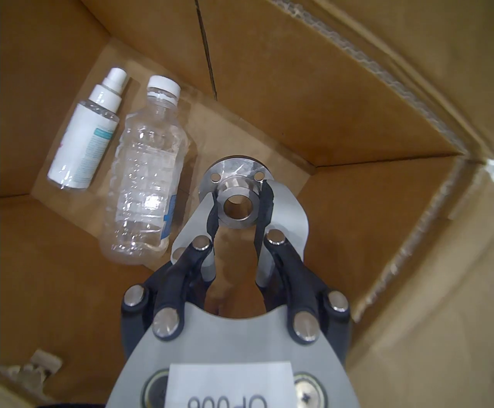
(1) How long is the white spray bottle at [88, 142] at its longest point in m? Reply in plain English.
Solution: It comes to about 0.135 m.
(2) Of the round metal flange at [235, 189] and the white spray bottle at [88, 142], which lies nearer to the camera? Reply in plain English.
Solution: Closer: the round metal flange
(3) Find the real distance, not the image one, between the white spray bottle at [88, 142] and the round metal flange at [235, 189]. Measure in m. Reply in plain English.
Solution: It's about 0.169 m.
